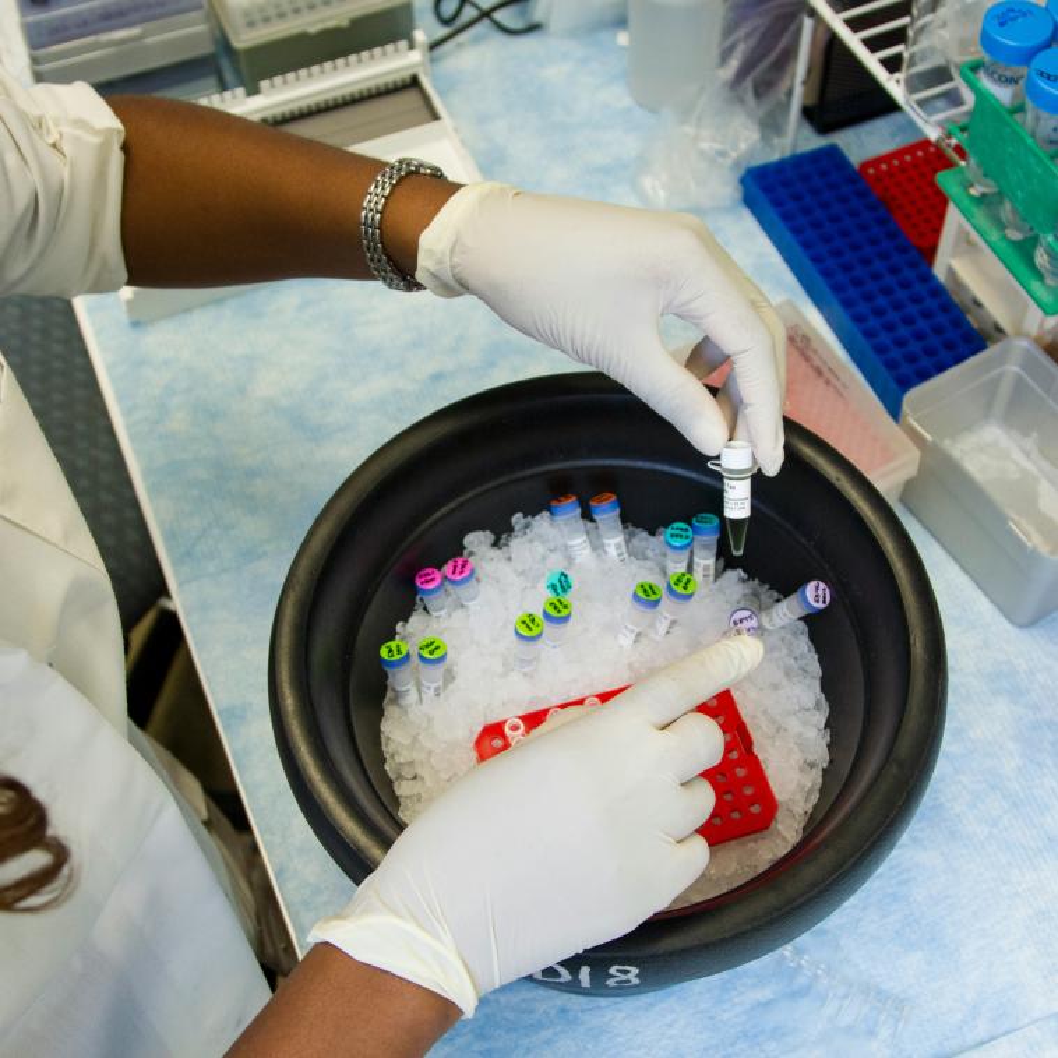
I'd like the distance from the camera to the microcentrifuge tube @ (x=736, y=490). Measure in inches. A rough figure will do. Answer: Approximately 30 inches.
What's the depth of the blue labeled tube @ (x=705, y=547) in this frame? Measure in inches. A rough figure will do. Answer: Approximately 32 inches.
depth from camera for the white latex glove @ (x=549, y=842)
Measure in inches. A rough figure will do. Answer: Approximately 27 inches.
How far away from the viewer does the silver wristwatch sit? Measure in inches. A rough figure will do. Answer: Approximately 31 inches.
In this image, which is closer: point (x=524, y=166) or point (x=768, y=804)? Answer: Point (x=768, y=804).
Report the point-to-point distance between the silver wristwatch @ (x=376, y=221) and the blue labeled tube @ (x=705, y=547). Measure in inches. A rough figure will do. Answer: Approximately 8 inches.
How far away does point (x=806, y=729) sit from the point where this was shot? Measure in inches. A rough figure will do. Answer: Approximately 31 inches.
Please report the distance between the lens and point (x=281, y=183). Measure in inches. A rough figure will do. Answer: Approximately 32 inches.
